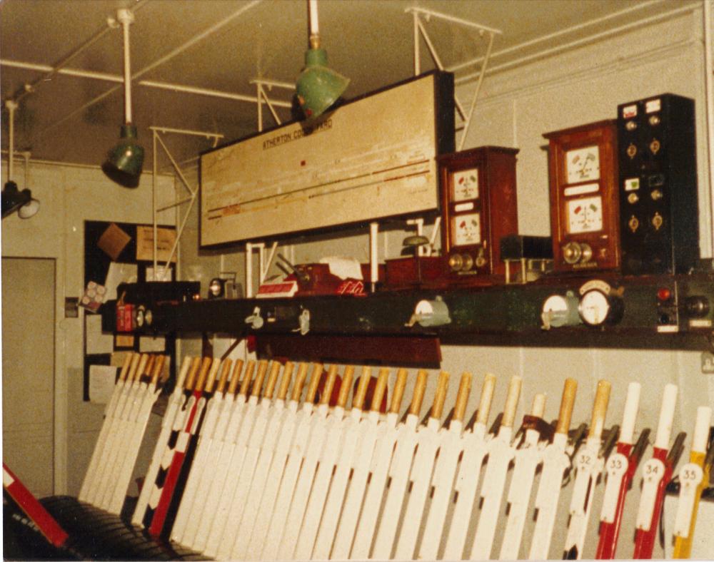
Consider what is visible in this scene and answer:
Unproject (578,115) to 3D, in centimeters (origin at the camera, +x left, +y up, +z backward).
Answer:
(-94, 70, -305)

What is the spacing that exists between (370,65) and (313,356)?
1649 mm

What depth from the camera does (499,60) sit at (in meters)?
3.21

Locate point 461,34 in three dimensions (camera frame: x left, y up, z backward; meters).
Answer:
(-0.42, 1.00, -2.92)

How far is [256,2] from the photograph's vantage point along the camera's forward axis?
261 cm

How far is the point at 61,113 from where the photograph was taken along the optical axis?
4129mm

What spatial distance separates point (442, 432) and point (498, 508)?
35cm

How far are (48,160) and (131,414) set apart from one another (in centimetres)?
243

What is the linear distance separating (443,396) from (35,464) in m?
3.95

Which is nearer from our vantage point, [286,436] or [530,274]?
[530,274]

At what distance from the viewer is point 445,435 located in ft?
8.67

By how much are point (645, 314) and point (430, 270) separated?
1.02 meters

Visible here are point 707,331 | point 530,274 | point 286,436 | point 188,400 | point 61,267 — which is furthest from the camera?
point 61,267

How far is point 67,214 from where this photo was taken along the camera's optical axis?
5.62m

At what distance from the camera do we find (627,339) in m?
2.85

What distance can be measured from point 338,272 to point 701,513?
74.1 inches

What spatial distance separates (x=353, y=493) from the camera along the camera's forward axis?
2797mm

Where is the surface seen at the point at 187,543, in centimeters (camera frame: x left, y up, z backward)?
(77, -119, -329)

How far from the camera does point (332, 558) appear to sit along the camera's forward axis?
2.77 metres

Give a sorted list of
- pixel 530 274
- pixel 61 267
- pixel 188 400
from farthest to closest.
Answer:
1. pixel 61 267
2. pixel 188 400
3. pixel 530 274

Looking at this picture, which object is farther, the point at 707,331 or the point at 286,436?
the point at 286,436

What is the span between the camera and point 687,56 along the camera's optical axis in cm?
266
